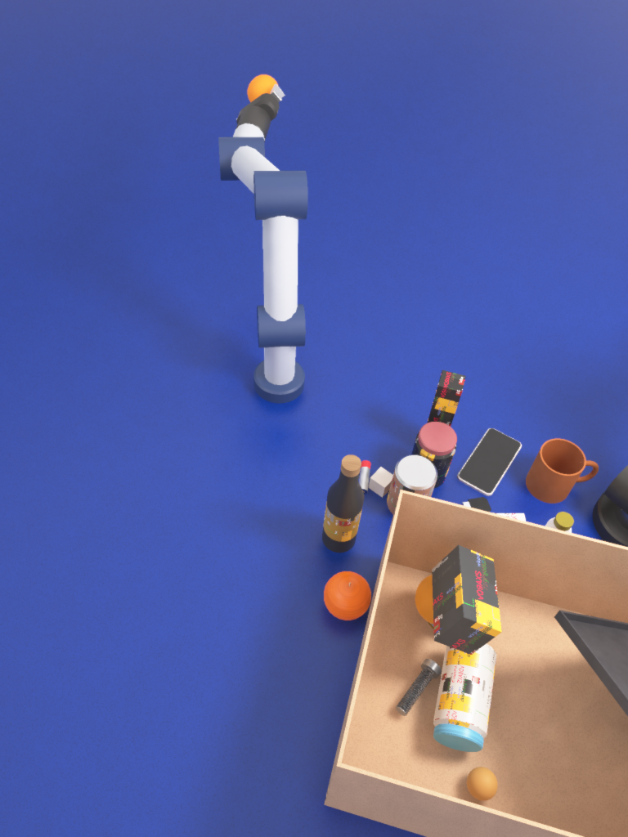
Question: Need the jar seen at (464, 699)'s length.
(A) 24.1 cm
(B) 7.3 cm
(C) 43.8 cm
(D) 13.3 cm
Answer: D

Question: Do you know how wide the mug seen at (562, 462) is?
(A) 4.3 cm
(B) 7.2 cm
(C) 20.1 cm
(D) 12.1 cm
Answer: D

Question: How distant is the ball seen at (482, 783) from the bottle seen at (343, 508)?
(A) 43.4 cm
(B) 25.3 cm
Answer: A

Question: I'm curious how wide the jar seen at (464, 699) is.
(A) 7.5 cm
(B) 3.6 cm
Answer: A

Question: Now find how far the jar seen at (464, 699) is from the mug seen at (562, 462).
(A) 15.6 cm
(B) 52.6 cm
(C) 28.6 cm
Answer: B

Question: Which is further off, the mug seen at (562, 462) or the ball seen at (482, 783)?
(A) the ball
(B) the mug
Answer: B

